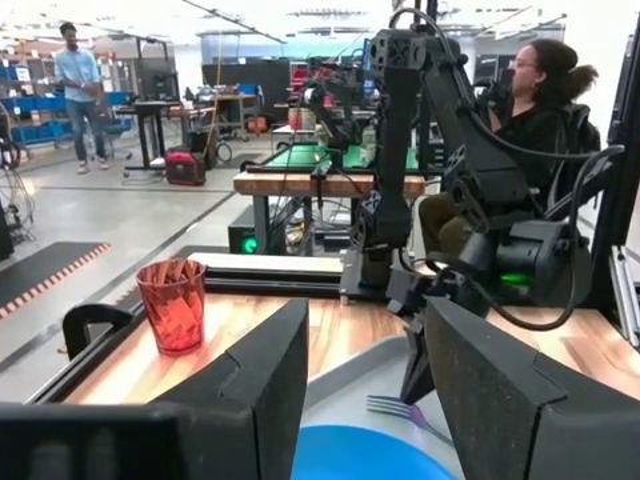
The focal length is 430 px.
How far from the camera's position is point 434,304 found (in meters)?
0.101

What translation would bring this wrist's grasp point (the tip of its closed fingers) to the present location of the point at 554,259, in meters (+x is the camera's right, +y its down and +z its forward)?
(0.197, -0.003, 0.271)

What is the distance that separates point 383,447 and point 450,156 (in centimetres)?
31.7

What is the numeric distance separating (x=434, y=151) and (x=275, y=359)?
1876 mm

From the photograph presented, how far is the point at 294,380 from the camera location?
8.1 centimetres

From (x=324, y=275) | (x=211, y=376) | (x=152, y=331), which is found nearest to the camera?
(x=211, y=376)

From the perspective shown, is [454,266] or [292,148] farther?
[292,148]

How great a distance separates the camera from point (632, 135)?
0.617 m

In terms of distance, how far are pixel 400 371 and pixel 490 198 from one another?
255mm

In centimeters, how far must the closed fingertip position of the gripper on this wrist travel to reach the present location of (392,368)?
48.5

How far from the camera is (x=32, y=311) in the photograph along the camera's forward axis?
247.8 cm

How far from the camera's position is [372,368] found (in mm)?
557

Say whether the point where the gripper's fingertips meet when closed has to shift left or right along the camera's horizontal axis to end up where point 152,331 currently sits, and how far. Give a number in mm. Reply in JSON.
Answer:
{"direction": "left", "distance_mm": 271}

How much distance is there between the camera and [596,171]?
645 mm

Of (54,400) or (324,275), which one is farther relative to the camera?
(324,275)

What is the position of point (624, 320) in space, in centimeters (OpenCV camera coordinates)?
(46.0, 12.2, 63.1)

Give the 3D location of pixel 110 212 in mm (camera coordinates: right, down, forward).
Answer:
(-2077, -270, 4331)

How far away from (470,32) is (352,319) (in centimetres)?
515.8

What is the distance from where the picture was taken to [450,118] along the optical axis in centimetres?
48.4

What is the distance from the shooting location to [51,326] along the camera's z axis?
7.648ft

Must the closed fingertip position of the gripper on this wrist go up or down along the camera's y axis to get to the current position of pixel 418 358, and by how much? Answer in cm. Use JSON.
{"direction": "down", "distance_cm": 10.7}

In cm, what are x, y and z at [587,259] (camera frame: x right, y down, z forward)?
(25.2, 1.8, 39.6)

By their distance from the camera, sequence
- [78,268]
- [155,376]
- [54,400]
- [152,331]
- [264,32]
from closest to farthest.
[54,400]
[155,376]
[152,331]
[78,268]
[264,32]

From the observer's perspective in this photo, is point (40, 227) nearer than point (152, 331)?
No

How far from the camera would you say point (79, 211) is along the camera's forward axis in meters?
4.331

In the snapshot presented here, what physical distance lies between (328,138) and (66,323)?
1.530 m

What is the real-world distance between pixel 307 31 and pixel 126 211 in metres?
3.009
